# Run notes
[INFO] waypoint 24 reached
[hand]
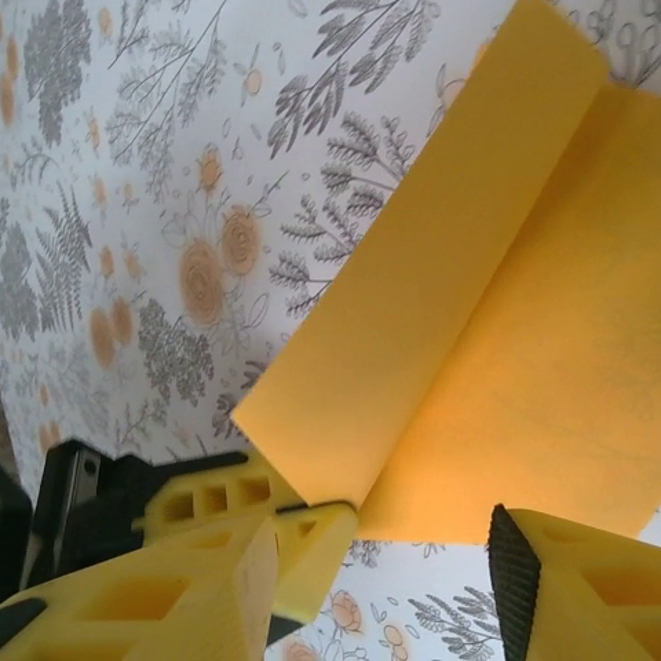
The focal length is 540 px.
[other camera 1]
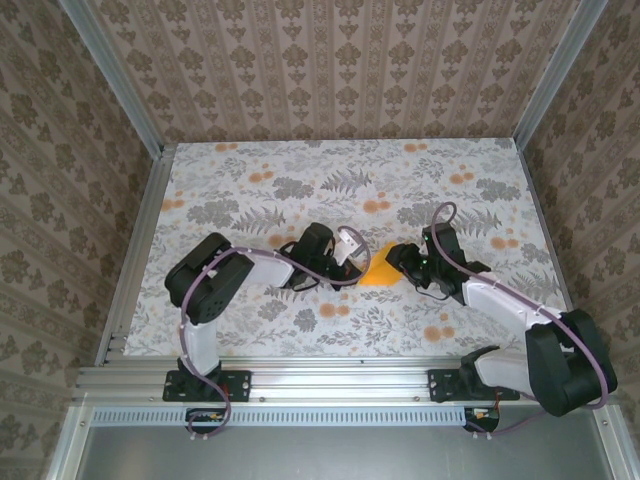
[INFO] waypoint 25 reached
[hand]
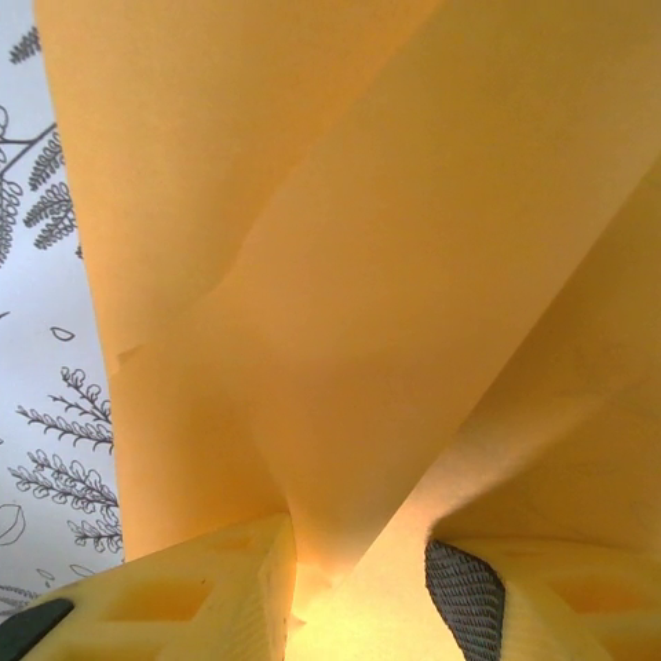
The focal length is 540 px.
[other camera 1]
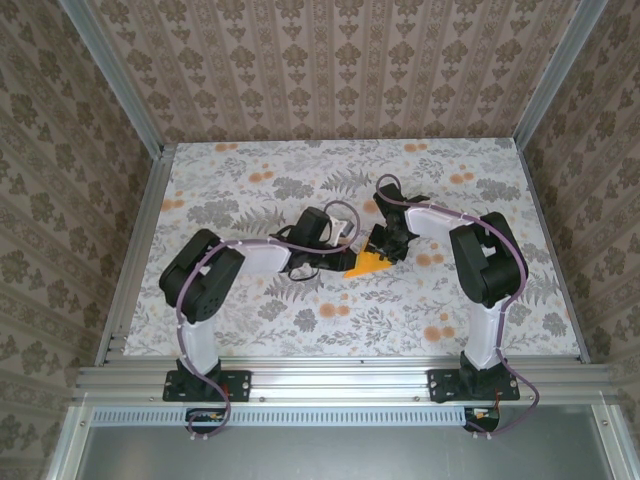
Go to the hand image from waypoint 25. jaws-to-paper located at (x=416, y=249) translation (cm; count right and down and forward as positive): +0.3, -5.3, -0.8
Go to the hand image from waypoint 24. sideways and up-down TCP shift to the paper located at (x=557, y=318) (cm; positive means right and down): +4.3, -1.8
